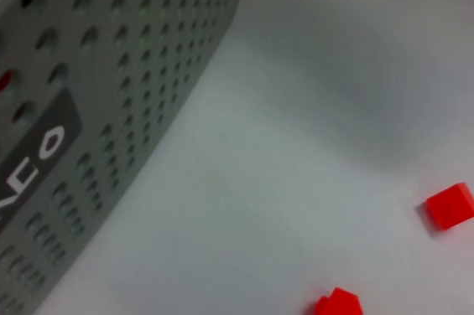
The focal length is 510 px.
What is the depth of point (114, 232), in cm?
20.9
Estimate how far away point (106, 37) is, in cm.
10.6
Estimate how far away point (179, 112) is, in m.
0.229
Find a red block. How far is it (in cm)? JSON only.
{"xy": [450, 207], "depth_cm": 21.9}
